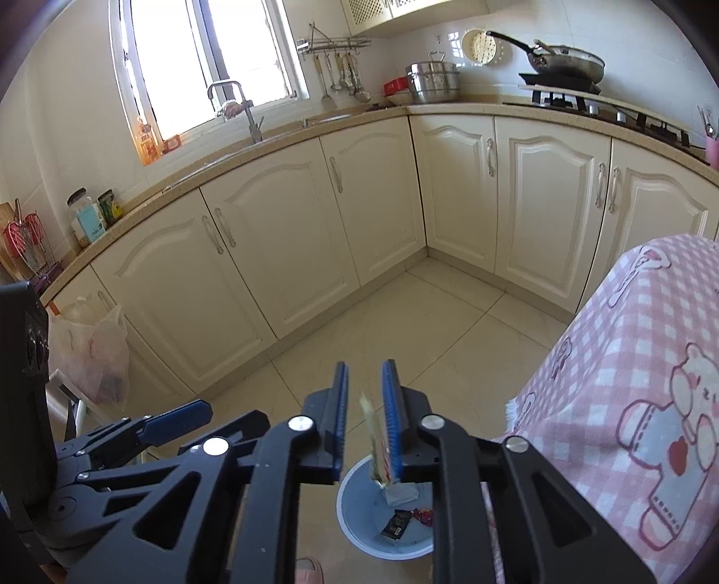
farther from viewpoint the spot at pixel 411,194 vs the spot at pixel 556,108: spot at pixel 411,194
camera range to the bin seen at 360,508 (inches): 20.3
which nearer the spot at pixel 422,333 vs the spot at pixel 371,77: spot at pixel 422,333
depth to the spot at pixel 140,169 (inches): 33.9
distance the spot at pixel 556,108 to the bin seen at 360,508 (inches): 51.5
